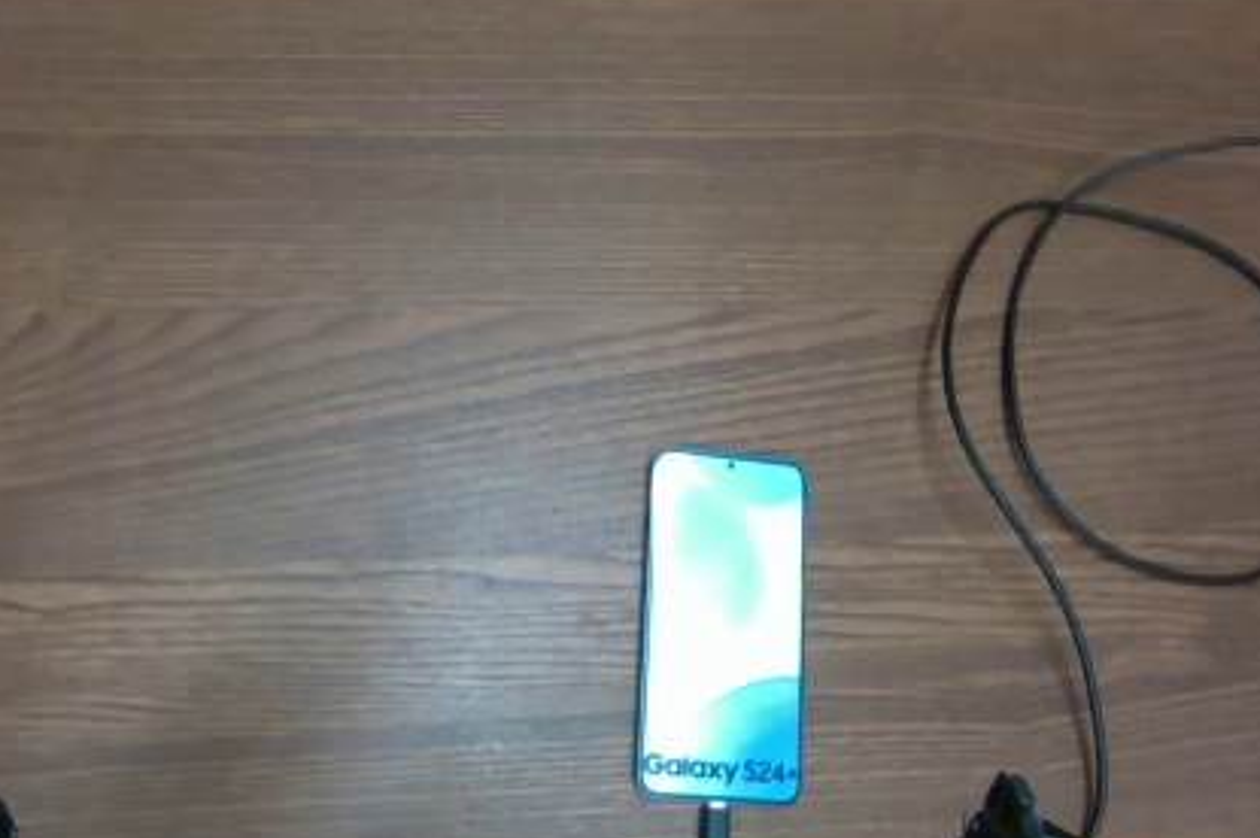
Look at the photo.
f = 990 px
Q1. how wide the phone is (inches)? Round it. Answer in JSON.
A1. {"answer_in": 3}

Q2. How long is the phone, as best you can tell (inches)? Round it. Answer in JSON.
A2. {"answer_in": 6}

